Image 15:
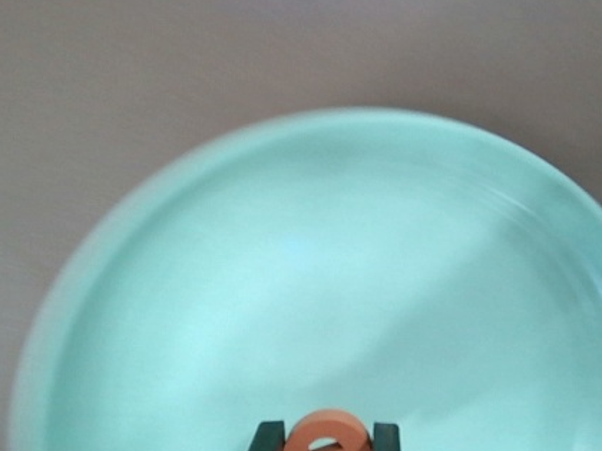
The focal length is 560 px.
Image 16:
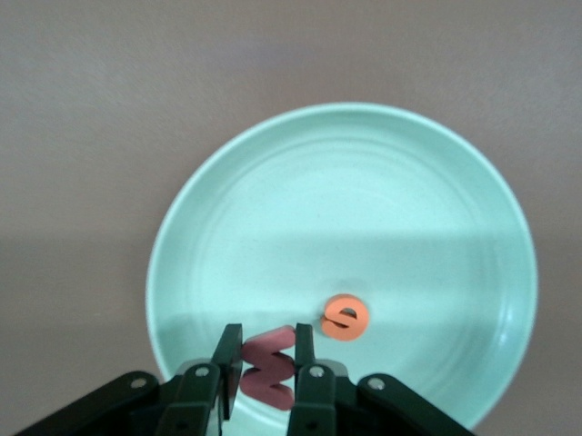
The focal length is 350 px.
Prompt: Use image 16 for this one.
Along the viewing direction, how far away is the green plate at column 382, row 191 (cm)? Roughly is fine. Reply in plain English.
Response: The green plate at column 382, row 191 has a depth from the camera of 19 cm.

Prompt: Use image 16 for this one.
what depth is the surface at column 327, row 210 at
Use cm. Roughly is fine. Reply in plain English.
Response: The depth of the surface at column 327, row 210 is 19 cm.

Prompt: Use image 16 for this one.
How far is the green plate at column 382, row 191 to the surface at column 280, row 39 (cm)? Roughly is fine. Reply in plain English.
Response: In the real scene, the green plate at column 382, row 191 and the surface at column 280, row 39 are separated by 10 cm, point to point.

